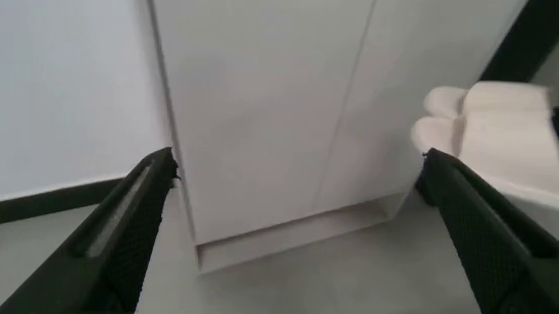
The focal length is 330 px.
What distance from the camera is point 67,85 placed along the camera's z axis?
1.705 ft

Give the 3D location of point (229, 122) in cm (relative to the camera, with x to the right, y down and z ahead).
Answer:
(-5.9, -3.9, 38.0)

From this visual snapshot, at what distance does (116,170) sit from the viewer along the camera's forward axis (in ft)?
2.184

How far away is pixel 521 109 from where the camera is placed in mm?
266

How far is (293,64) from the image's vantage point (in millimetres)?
366

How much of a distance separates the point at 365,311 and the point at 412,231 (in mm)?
242

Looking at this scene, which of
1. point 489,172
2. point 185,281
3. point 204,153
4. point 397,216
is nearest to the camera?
point 489,172

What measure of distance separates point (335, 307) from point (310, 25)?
0.540m

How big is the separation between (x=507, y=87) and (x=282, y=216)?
38.9 centimetres

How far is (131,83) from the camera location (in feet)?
1.831

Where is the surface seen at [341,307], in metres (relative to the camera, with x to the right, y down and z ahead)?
(0.123, 0.303, 0.654)

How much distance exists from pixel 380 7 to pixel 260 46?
142mm

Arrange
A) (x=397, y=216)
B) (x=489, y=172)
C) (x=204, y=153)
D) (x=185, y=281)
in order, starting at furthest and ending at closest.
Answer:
(x=397, y=216), (x=185, y=281), (x=204, y=153), (x=489, y=172)

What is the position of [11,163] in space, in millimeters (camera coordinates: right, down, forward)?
(-467, 11, 562)

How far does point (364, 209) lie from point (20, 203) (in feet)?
2.403

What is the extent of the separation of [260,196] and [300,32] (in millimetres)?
257

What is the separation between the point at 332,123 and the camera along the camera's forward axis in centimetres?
45.9

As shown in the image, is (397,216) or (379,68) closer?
(379,68)

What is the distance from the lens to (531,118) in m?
0.252

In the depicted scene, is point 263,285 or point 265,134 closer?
point 265,134

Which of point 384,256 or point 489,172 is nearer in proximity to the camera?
point 489,172

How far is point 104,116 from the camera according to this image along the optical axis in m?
0.579

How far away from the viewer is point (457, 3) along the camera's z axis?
0.411 metres
